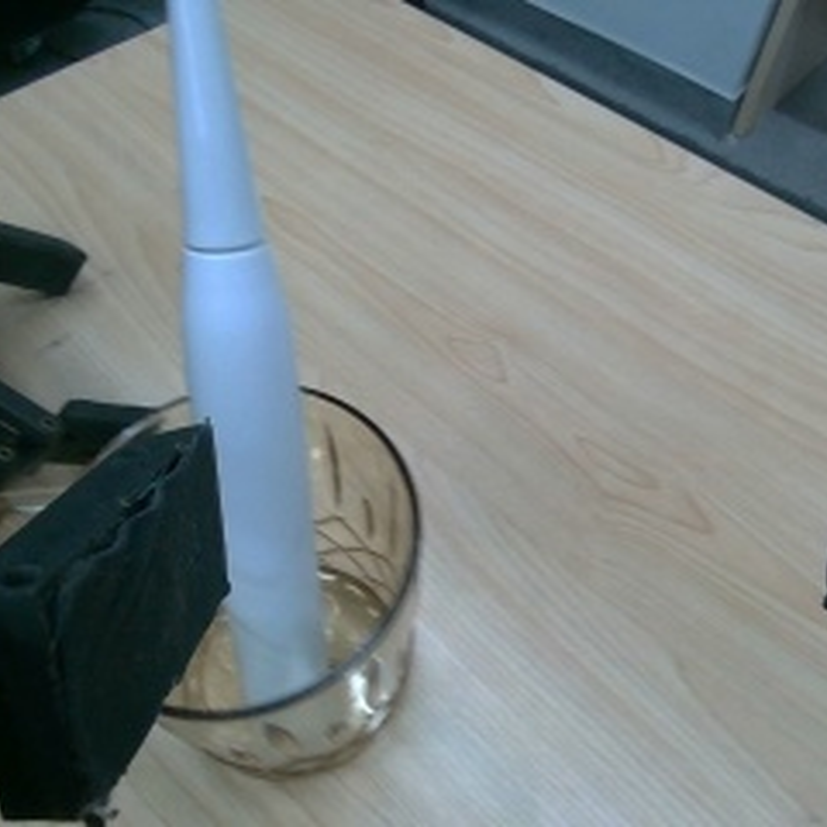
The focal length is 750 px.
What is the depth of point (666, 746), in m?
0.234
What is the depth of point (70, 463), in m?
0.253
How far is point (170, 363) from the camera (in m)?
0.308
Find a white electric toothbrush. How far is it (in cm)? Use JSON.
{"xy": [236, 308], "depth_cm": 14.7}
